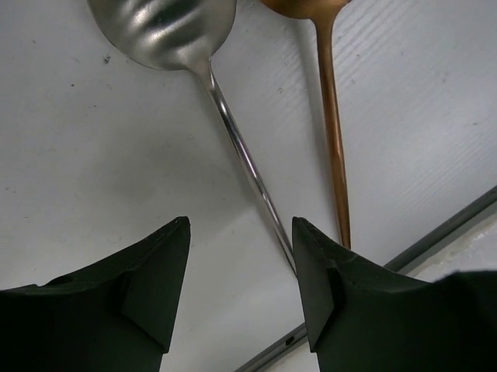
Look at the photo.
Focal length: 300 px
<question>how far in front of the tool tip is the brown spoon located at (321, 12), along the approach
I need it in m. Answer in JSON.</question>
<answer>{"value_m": 0.037}</answer>
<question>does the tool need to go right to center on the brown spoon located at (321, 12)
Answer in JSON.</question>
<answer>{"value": true}</answer>
